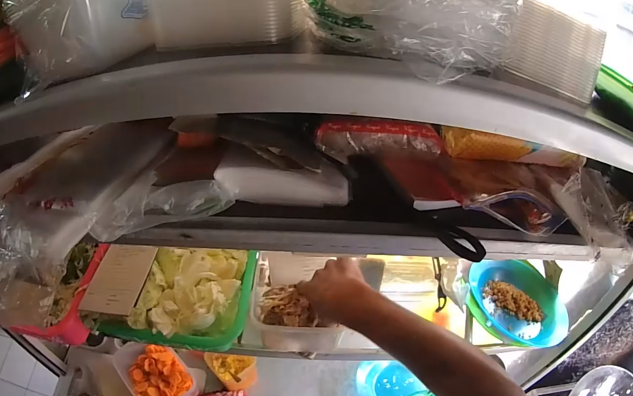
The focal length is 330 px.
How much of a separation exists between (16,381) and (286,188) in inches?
81.28

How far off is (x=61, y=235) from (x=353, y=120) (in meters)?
0.264

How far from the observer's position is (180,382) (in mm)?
593

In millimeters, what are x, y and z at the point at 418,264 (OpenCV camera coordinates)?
(260, 159, 797)

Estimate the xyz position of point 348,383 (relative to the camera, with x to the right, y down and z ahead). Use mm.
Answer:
(82, 417, 667)

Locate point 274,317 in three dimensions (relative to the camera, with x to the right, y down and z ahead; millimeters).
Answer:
(-61, 177, 468)

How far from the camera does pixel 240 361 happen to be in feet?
2.278

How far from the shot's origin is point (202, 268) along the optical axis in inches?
17.36

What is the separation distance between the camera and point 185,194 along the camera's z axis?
25.5 centimetres

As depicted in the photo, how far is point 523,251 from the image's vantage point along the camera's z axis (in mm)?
270

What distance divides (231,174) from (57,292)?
1.422ft

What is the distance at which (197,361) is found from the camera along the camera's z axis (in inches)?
27.70

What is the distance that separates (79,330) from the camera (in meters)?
0.366

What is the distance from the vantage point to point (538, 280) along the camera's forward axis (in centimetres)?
51.3

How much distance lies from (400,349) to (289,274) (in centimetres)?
24.9

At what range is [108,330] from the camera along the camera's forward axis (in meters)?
0.394
